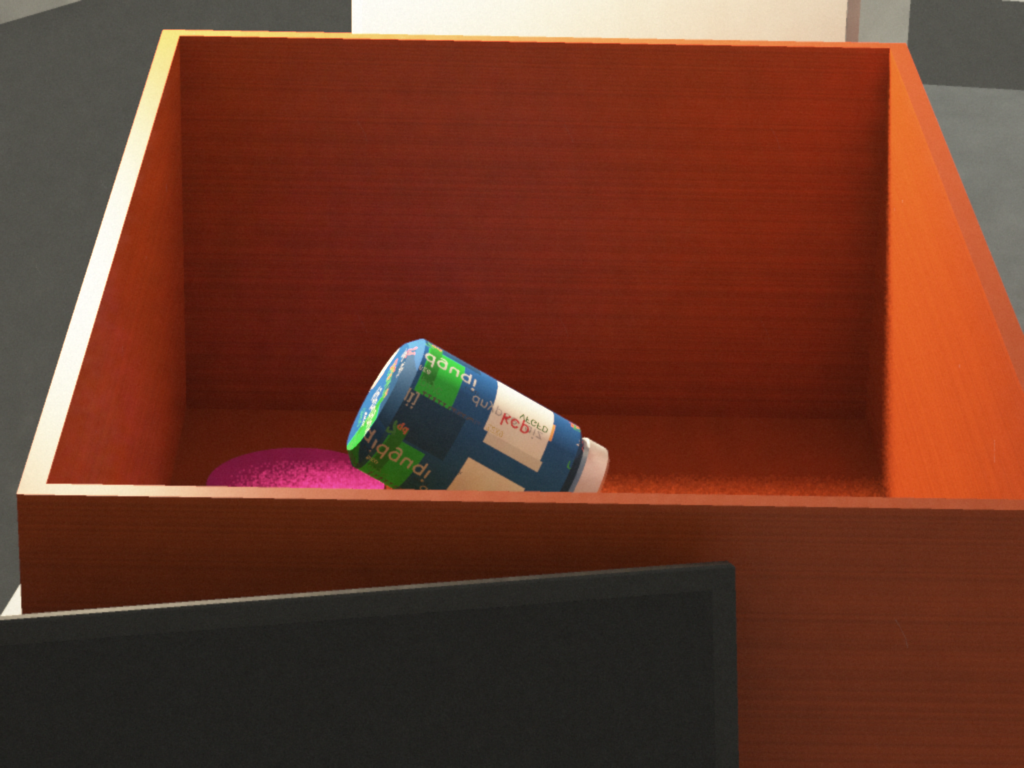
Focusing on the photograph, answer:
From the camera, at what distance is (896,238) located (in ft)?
5.689

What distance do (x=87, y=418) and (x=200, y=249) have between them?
45.8 cm

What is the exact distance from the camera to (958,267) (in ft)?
4.968

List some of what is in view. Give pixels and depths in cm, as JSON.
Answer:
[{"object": "jar", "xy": [466, 432], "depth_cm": 162.3}]

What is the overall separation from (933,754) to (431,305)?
2.052 feet

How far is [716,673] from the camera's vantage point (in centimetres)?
120.7

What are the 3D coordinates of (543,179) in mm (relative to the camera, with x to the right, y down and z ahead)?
(17, -111, 1801)

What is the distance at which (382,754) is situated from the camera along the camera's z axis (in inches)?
46.61

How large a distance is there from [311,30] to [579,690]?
468.7cm

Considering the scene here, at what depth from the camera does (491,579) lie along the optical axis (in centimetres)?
118.9

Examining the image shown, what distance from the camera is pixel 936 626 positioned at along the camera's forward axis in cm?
124.7

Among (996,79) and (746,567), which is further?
(996,79)

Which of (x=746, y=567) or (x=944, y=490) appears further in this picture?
(x=944, y=490)

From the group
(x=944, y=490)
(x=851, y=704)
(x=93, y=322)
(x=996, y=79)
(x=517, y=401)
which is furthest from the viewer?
(x=996, y=79)

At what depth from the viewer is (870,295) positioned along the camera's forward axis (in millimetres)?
1828

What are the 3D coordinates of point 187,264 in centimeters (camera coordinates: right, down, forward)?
(-17.8, -6.6, 181.8)

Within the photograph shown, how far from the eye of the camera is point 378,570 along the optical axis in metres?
1.236

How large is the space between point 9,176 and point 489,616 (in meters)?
3.969
